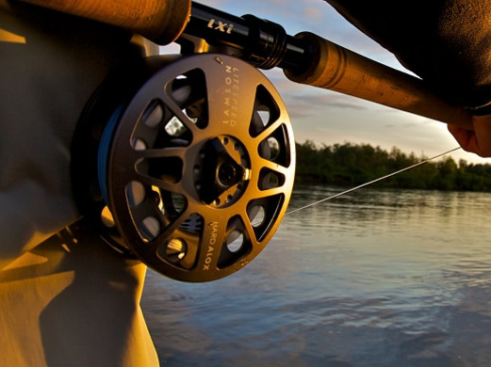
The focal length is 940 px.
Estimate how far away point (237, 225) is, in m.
0.447
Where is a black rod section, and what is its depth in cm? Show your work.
Position in the image: (249, 39)
Edge pixels: (190, 18), (310, 60)
Apparent span = √((310 - 190)² + (60 - 18)²) = 127 px
True span ≈ 6.5 cm
Depth = focal length × true span / apparent span = 940 × 6.5 / 127 = 48.1 cm
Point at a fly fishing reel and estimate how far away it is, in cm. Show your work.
Position in the image: (187, 163)
Edge pixels: (171, 57), (204, 279)
Apparent span = √((204 - 171)² + (279 - 57)²) = 224 px
True span ≈ 10.2 cm
Depth = focal length × true span / apparent span = 940 × 10.2 / 224 = 42.8 cm
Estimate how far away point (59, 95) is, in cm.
41.1
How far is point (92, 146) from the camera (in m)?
0.416
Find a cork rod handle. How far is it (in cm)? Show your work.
Position in the image: (374, 83)
Edge pixels: (297, 36), (472, 122)
Apparent span = √((472 - 297)² + (122 - 36)²) = 195 px
True span ≈ 12.2 cm
Depth = focal length × true span / apparent span = 940 × 12.2 / 195 = 58.8 cm
